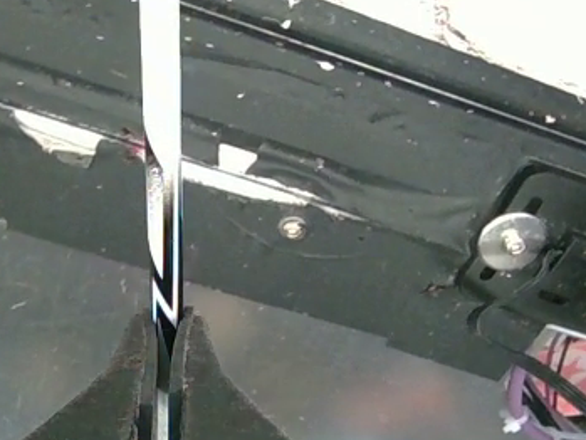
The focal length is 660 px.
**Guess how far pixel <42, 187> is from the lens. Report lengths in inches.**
11 in.

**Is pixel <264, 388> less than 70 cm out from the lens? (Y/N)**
Y.

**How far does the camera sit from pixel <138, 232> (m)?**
0.30 m.

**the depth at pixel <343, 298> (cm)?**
33 cm.

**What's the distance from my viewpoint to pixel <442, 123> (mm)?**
288 mm.

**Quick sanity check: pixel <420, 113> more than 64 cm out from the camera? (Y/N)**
N.

